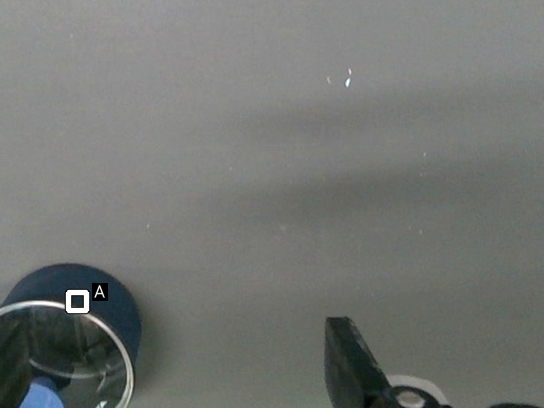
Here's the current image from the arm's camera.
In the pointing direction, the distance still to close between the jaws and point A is 34 centimeters.
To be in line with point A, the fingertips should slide 12 centimeters to the left.
